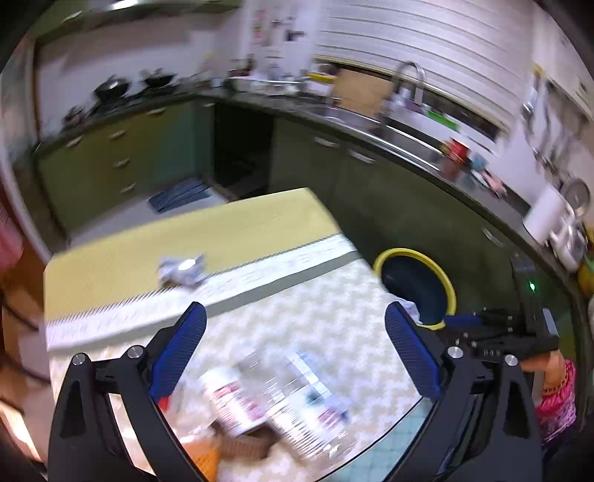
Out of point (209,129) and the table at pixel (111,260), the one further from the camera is point (209,129).
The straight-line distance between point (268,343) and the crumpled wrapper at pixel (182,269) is 16.7 cm.
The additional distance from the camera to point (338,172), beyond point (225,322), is 65.4 cm.
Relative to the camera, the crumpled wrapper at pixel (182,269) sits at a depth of 31.4 cm.
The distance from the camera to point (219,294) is 32.8 cm.
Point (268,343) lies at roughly 28.7 cm from the camera.
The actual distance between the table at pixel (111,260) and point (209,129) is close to 140.0 cm.
